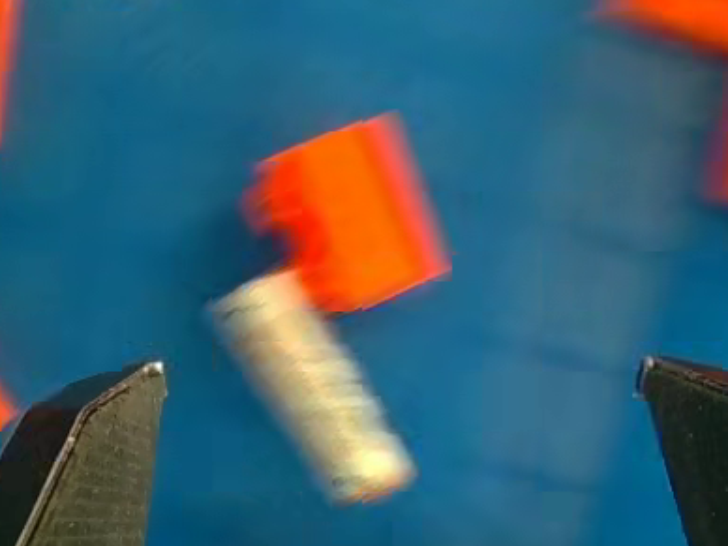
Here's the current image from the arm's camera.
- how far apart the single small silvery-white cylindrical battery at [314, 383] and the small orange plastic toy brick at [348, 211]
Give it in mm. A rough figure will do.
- 31 mm
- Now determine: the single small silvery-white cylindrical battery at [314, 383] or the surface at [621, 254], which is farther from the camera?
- the surface at [621, 254]
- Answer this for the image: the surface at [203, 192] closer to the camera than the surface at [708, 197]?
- yes
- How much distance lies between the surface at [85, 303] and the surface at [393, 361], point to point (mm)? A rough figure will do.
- 60 mm
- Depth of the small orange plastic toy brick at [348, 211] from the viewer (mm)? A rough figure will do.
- 134 mm
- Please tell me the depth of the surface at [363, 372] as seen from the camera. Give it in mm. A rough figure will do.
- 146 mm
